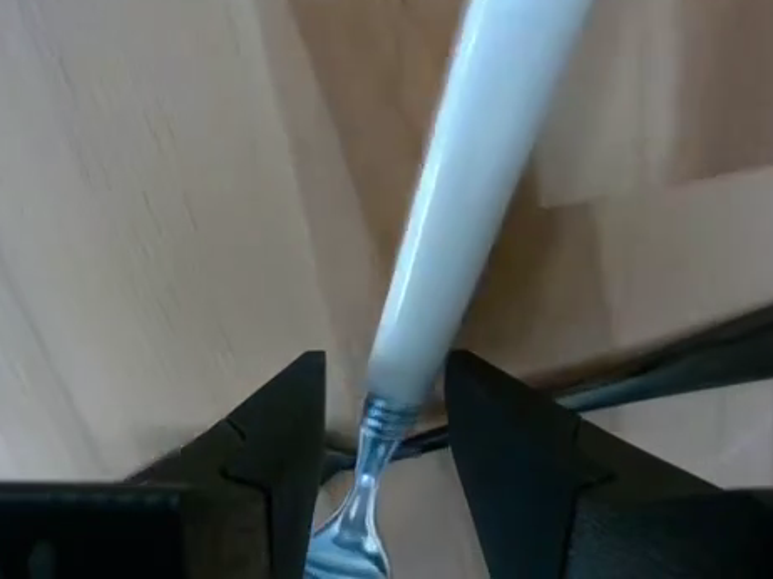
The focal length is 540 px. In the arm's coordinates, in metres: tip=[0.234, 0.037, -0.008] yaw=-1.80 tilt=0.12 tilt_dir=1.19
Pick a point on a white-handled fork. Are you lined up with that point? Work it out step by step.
White-handled fork: at (450, 228)
Going straight down, the gripper lands at: (395, 377)
Gap right in the image ≈ 0.009 m
Gap up in the image ≈ 0.032 m
Image right, in the arm's axes = (cos(yaw), sin(yaw)) = (cos(-1.80), sin(-1.80)) = (-0.227, -0.974)
Image up, in the arm's axes = (-sin(yaw), cos(yaw)) = (0.974, -0.227)
Move = gap right * image right + gap up * image up = 0.009 * (-0.227, -0.974) + 0.032 * (0.974, -0.227) = (0.029, -0.016) m
Goal = tip + move = (0.234, 0.037) + (0.029, -0.016) = (0.263, 0.021) m
Distance to move = sqrt(0.029^2 + (-0.016)^2) = 0.033 m
Lined up (within 0.02 m)? 0.033 >= 0.02, so no
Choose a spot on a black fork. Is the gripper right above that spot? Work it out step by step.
Black fork: at (743, 353)
Going straight down, the gripper lands at: (395, 377)
Gap right in the image ≈ 0.067 m
Gap up in the image ≈ 0.006 m
Image right, in the arm's axes = (cos(yaw), sin(yaw)) = (cos(-1.80), sin(-1.80)) = (-0.227, -0.974)
Image up, in the arm's axes = (-sin(yaw), cos(yaw)) = (0.974, -0.227)
Move = gap right * image right + gap up * image up = 0.067 * (-0.227, -0.974) + 0.006 * (0.974, -0.227) = (-0.009, -0.067) m
Goal = tip + move = (0.234, 0.037) + (-0.009, -0.067) = (0.225, -0.030) m
Distance to move = sqrt((-0.009)^2 + (-0.067)^2) = 0.068 m
Lined up (within 0.02 m)? 0.068 >= 0.02, so no
